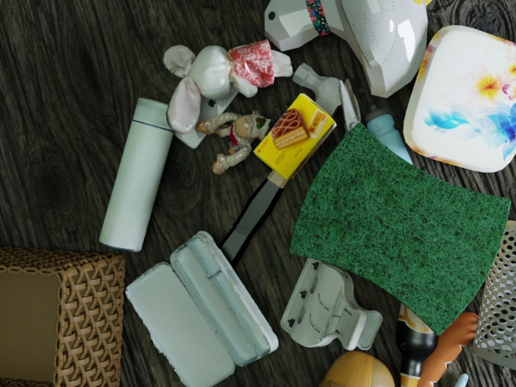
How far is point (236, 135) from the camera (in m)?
0.926
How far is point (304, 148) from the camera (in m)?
0.884
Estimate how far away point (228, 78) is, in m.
0.919
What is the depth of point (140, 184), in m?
0.960
